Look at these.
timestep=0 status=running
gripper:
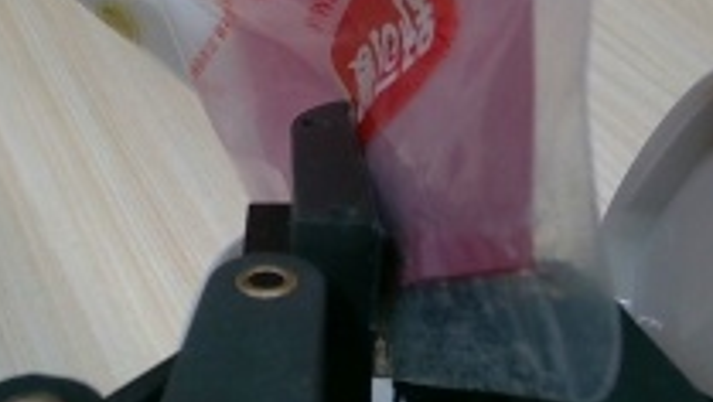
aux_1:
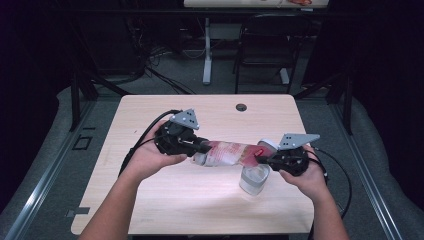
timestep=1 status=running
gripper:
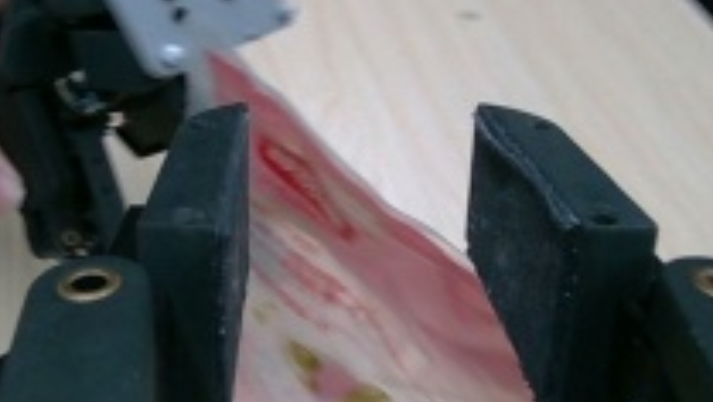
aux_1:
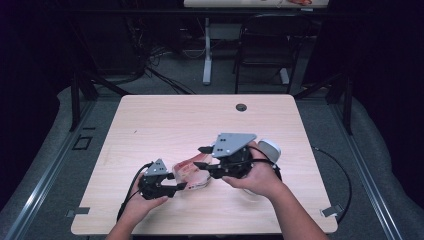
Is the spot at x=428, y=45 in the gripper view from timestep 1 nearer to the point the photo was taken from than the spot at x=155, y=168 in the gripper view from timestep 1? No
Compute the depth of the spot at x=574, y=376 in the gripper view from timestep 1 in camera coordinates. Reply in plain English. The scene depth at the spot at x=574, y=376 in the gripper view from timestep 1 is 84mm.
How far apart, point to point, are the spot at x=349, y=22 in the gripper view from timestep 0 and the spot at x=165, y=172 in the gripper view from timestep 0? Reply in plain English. The actual distance between the spot at x=349, y=22 in the gripper view from timestep 0 and the spot at x=165, y=172 in the gripper view from timestep 0 is close to 212mm.
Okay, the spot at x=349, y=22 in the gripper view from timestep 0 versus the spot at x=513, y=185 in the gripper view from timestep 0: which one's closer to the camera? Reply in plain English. Of the spot at x=513, y=185 in the gripper view from timestep 0 and the spot at x=349, y=22 in the gripper view from timestep 0, the one nearer the lens is the spot at x=513, y=185 in the gripper view from timestep 0.
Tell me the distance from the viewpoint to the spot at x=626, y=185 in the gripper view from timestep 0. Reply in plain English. From the lens, the spot at x=626, y=185 in the gripper view from timestep 0 is about 149mm away.
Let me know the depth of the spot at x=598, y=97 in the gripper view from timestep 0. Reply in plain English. The spot at x=598, y=97 in the gripper view from timestep 0 is at a depth of 333mm.
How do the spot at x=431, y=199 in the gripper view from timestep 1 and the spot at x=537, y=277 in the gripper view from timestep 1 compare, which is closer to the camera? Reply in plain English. Comparing the spot at x=431, y=199 in the gripper view from timestep 1 and the spot at x=537, y=277 in the gripper view from timestep 1, the smaller distance from the camera belongs to the spot at x=537, y=277 in the gripper view from timestep 1.
